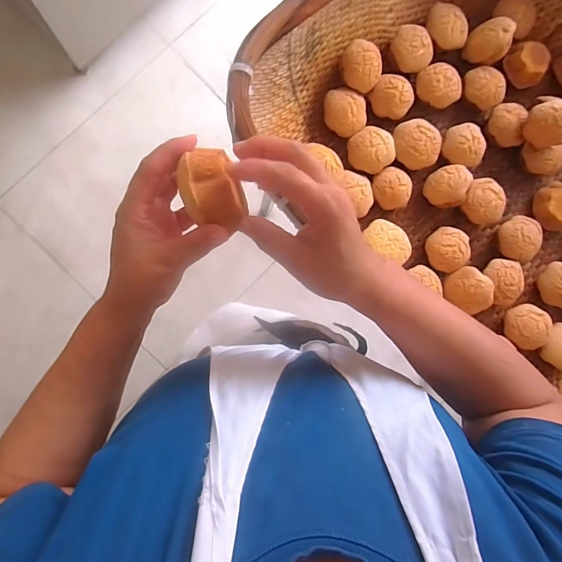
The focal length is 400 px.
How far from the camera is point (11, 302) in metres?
1.311

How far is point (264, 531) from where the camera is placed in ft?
0.681

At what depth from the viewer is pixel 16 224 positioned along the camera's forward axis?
126.0cm

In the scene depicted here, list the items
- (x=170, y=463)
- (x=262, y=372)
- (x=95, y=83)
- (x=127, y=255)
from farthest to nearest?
(x=95, y=83)
(x=262, y=372)
(x=127, y=255)
(x=170, y=463)

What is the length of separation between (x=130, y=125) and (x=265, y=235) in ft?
3.717

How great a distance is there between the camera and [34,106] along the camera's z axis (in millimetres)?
1278

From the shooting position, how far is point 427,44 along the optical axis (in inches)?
24.30

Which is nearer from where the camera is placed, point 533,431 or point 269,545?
point 269,545

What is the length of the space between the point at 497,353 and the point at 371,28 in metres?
0.528

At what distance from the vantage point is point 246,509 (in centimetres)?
21.7

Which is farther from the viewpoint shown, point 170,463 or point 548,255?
point 548,255

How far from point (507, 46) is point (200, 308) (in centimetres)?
102.9

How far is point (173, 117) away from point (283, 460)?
1243 millimetres

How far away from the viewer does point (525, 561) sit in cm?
20.6

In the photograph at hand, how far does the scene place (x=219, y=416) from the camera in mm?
271

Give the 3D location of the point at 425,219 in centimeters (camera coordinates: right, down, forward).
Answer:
(23.9, -10.2, 66.4)

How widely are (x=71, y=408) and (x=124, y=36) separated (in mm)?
1284

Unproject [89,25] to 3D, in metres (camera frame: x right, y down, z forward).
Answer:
(-0.529, -0.703, 1.079)

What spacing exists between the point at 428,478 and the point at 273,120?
499 mm

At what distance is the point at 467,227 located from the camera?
2.159 ft

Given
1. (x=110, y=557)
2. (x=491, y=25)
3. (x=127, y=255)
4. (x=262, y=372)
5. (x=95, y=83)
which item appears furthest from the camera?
(x=95, y=83)

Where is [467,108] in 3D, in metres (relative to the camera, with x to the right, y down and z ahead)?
(0.308, -0.284, 0.667)

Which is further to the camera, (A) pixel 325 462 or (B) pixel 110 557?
(A) pixel 325 462
